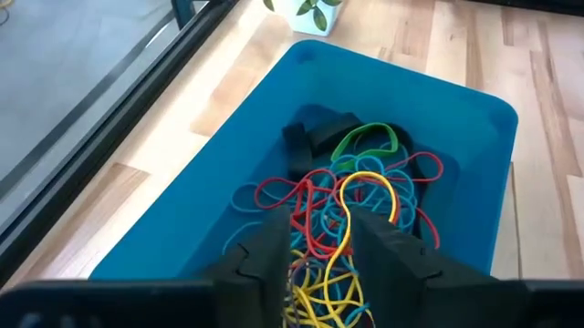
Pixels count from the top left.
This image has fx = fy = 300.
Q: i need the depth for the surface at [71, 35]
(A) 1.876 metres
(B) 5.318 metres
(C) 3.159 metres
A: (A)
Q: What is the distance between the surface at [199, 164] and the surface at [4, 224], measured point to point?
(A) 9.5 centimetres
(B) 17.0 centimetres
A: (B)
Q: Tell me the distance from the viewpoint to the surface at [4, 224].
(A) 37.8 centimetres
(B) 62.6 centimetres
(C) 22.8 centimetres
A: (C)
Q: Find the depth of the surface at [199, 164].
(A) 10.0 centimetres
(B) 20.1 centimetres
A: (B)
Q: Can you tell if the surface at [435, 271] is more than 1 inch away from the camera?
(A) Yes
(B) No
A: (A)
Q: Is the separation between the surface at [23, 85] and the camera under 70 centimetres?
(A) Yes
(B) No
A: (B)
